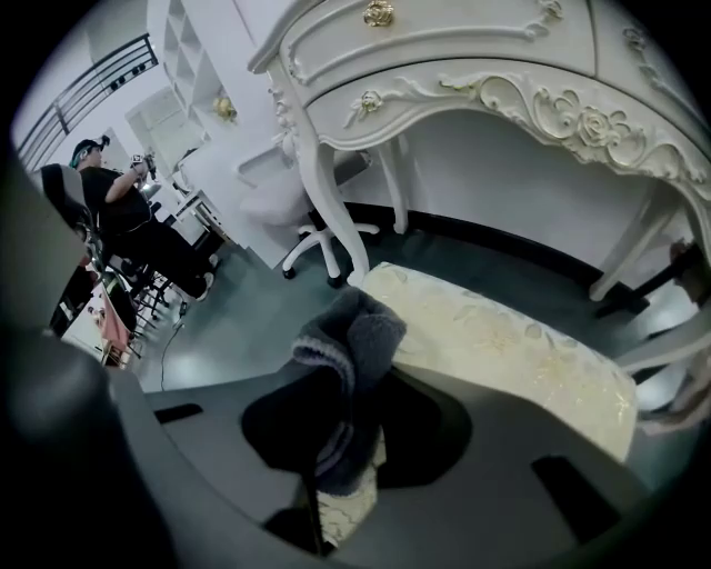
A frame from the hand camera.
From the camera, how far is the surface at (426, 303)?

Relative to the camera, the surface at (426, 303) sits at a depth of 13 centimetres.

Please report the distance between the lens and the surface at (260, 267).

Relative to the camera, the surface at (260, 267) sits at a depth of 104 centimetres.

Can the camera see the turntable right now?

no

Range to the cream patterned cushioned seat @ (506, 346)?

The scene depth at the cream patterned cushioned seat @ (506, 346) is 9 centimetres.

